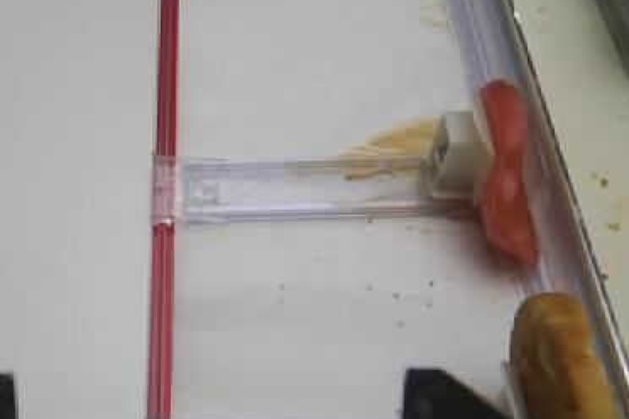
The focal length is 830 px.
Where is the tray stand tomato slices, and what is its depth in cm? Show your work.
Pixel: (506, 191)
Edges: (496, 80), (511, 258)
Size in the image = sqrt((511 - 496)**2 + (258 - 80)**2) = 179 px
Actual size ~ 8.1 cm
Depth = focal length * actual size / size in the image = 830 * 8.1 / 179 = 37.6 cm
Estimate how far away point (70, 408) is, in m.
0.34
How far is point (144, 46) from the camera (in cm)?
45.8
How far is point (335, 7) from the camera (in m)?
0.47
